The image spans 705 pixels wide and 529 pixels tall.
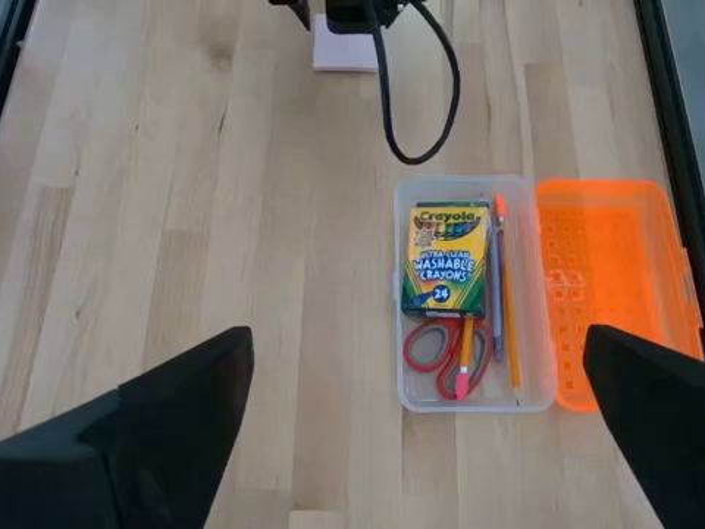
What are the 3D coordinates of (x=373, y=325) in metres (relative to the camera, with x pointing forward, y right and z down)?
(0.445, 0.020, 0.057)

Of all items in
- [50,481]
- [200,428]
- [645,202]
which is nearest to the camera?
[50,481]

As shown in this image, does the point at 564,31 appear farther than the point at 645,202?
Yes

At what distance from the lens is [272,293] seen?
1.492 feet

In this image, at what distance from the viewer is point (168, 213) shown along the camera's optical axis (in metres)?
0.479

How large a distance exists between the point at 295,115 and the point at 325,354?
25.8 centimetres

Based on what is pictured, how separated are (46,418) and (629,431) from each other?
1.538ft

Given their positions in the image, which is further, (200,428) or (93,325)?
(93,325)

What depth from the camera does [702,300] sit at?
441 millimetres

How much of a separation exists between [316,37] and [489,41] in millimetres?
201

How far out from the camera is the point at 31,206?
0.482 meters

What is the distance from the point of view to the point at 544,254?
46.5 cm

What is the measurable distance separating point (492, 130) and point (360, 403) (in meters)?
0.318

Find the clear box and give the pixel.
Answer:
(475, 396)

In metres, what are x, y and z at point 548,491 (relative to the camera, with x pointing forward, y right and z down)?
(0.402, 0.169, 0.195)

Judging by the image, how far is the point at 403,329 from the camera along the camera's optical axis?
0.440 meters

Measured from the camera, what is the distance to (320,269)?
1.515 ft

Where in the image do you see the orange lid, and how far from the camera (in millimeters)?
[622,287], 455 millimeters

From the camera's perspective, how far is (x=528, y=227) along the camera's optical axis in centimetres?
46.1
